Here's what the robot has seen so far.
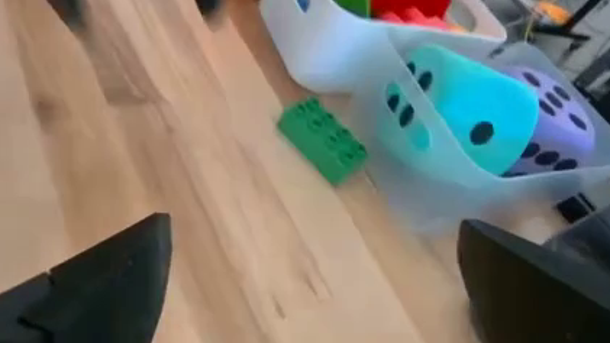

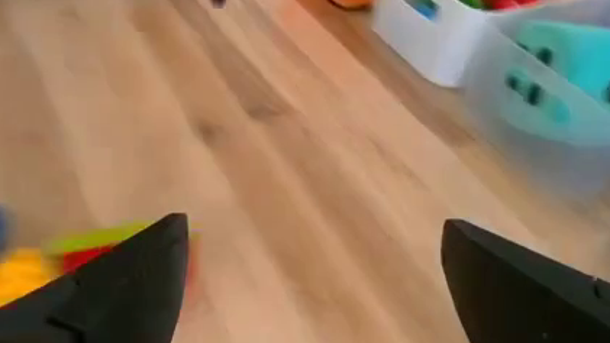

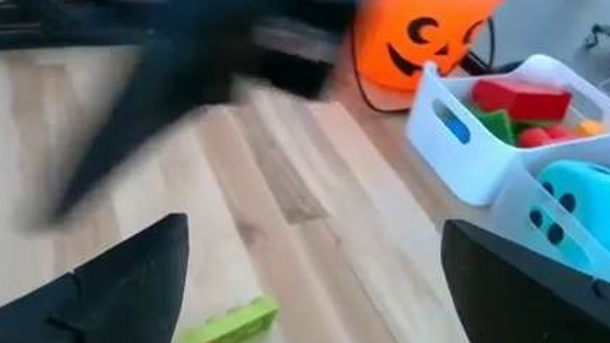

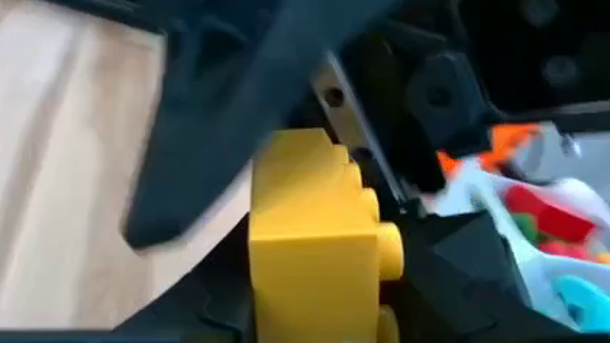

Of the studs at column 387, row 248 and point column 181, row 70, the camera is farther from point column 181, row 70.
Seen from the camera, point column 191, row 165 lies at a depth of 0.075 metres.
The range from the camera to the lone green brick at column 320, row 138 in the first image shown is 0.334 metres.
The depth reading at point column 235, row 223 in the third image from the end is 0.295 metres.
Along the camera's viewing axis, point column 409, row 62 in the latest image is 0.135 metres out.
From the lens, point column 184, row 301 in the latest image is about 0.066 metres away.
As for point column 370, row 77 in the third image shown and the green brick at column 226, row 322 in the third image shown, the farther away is point column 370, row 77 in the third image shown.
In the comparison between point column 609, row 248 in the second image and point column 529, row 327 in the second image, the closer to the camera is point column 529, row 327 in the second image.
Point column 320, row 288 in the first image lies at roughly 0.283 metres from the camera.
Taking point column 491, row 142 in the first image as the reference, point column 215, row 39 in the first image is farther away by 0.061 metres.
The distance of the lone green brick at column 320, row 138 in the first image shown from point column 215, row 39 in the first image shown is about 0.131 metres.
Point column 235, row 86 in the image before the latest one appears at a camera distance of 0.155 metres.
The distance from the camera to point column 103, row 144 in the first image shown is 0.276 metres.
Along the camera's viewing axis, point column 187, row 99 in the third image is 0.145 metres out.
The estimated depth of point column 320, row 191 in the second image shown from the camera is 0.325 metres.
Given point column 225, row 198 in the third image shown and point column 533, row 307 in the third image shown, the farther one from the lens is point column 225, row 198 in the third image shown.
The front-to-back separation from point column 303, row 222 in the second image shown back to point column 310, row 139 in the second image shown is 0.053 metres.
